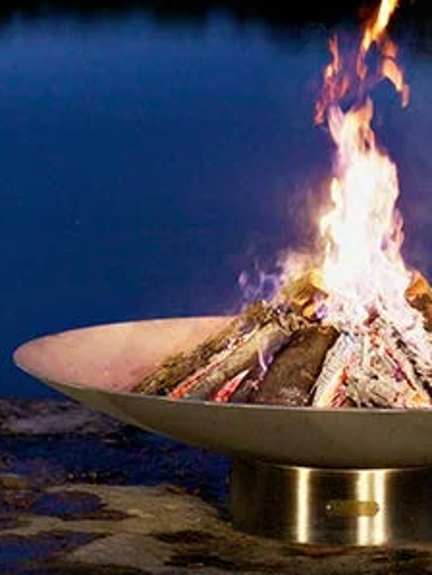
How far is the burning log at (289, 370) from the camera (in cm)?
465.2
